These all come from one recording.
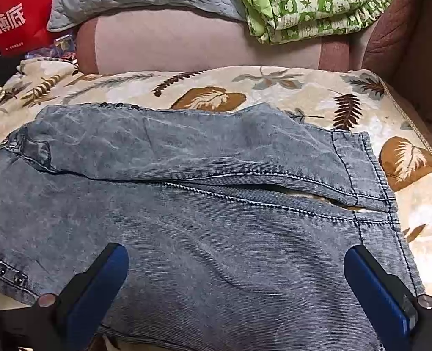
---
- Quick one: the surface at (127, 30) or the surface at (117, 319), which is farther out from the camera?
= surface at (127, 30)
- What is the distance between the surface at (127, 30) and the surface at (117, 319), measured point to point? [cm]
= 66.6
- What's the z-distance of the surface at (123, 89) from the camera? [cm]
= 52.0
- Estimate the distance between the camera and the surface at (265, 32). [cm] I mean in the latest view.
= 53.4
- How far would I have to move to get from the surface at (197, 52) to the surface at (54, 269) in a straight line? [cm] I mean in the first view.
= 57.8
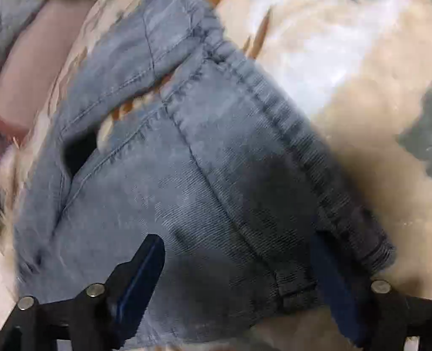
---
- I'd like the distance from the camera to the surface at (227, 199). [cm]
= 14.0
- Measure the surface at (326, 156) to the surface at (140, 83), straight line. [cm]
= 16.8
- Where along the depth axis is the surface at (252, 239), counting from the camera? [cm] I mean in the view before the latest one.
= 25.0
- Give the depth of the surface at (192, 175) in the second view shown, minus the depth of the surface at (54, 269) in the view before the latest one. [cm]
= -5.4
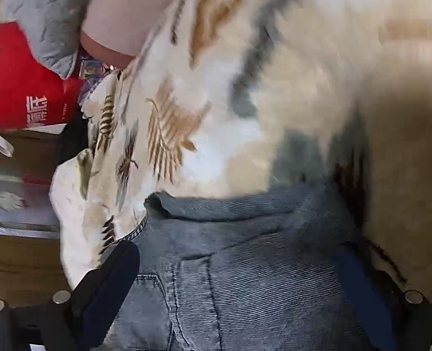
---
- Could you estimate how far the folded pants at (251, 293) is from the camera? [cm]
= 14.7
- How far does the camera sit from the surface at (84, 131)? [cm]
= 79.2
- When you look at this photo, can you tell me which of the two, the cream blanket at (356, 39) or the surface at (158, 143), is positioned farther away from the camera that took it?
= surface at (158, 143)
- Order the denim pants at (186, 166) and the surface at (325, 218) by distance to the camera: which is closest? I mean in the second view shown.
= surface at (325, 218)
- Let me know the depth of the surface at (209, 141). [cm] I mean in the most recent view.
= 23.3
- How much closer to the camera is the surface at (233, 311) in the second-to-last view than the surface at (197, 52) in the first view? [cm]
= 47.9
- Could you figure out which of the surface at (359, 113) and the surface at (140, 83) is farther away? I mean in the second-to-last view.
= surface at (140, 83)
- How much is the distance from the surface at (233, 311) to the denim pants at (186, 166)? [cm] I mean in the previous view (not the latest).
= 9.1
